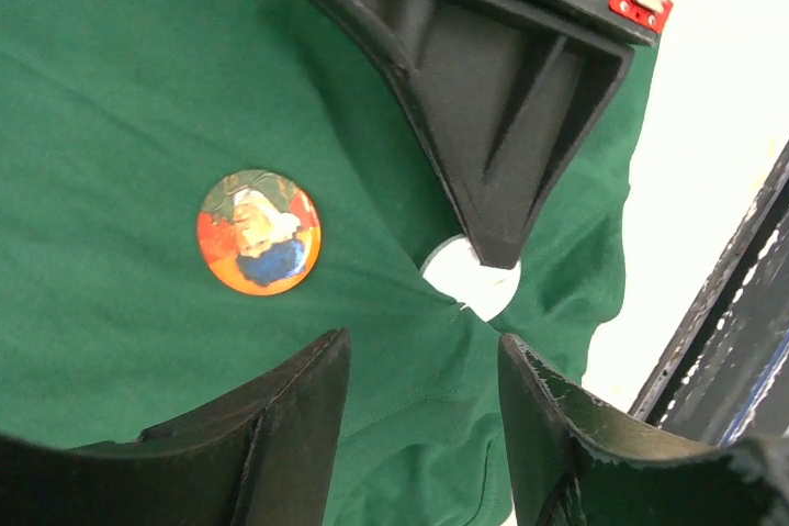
Relative to my fingers, the dark green garment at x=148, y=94 is on my left.
The remaining forward travel before the fingers are even with the dark green garment is 0.069 m.
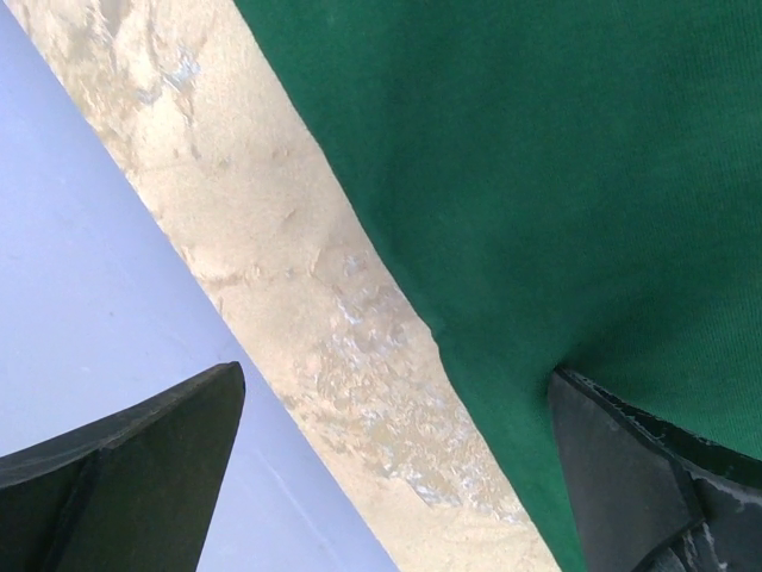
Relative to my fingers, the garment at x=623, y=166 is on my right.
The remaining forward travel before the fingers are even with the garment is 0.011 m.
